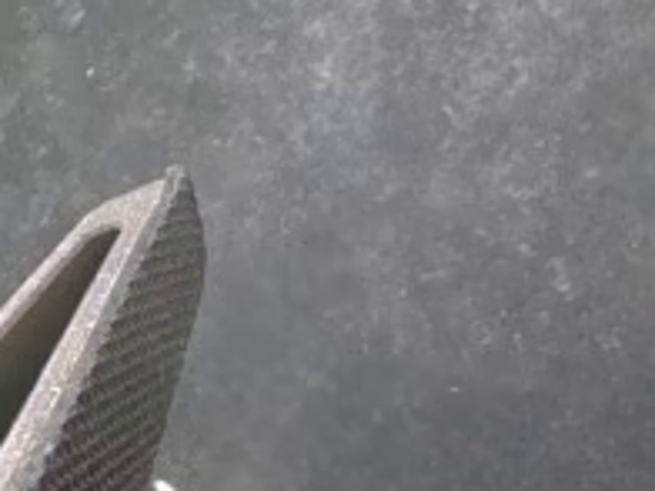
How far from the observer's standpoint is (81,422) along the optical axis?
0.103 m

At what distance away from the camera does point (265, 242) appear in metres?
0.263

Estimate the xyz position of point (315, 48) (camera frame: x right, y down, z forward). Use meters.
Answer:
(-0.002, -0.048, 0.272)

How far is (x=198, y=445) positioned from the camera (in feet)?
0.840

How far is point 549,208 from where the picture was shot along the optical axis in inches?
9.06

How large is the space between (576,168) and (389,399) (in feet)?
0.210

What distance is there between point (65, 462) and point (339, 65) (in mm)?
180

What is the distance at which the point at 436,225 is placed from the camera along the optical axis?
0.242 meters

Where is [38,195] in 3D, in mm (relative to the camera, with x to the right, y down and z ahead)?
(-74, -13, 302)

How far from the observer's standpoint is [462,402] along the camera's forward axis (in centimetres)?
22.7

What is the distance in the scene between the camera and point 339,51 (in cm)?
26.8

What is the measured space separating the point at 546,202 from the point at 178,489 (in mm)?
106

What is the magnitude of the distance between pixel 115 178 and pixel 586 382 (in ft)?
0.450

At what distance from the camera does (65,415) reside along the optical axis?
101 mm

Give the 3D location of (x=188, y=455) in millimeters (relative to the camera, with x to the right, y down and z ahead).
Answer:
(-30, 48, 256)

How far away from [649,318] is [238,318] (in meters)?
0.097

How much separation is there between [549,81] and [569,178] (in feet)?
0.079

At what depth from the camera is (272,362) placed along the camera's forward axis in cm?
25.3
